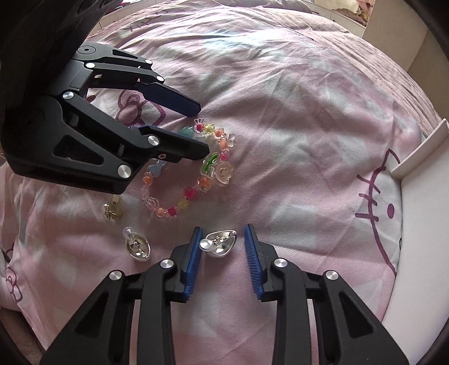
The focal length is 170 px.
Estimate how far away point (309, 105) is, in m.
0.145
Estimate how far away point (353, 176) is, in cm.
12.4
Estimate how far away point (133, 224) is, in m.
0.122
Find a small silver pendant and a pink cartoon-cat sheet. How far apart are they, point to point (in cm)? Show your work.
Small silver pendant: pixel (217, 243), depth ≈ 11.4 cm
Pink cartoon-cat sheet: pixel (323, 119), depth ≈ 14.0 cm
Offset across the image ≈ 14.6 cm
Depth offset = 14.0 - 11.4 = 2.6 cm
Total distance = sqrt(offset across the image^2 + depth offset^2) = sqrt(14.6^2 + 2.6^2) = 14.8 cm
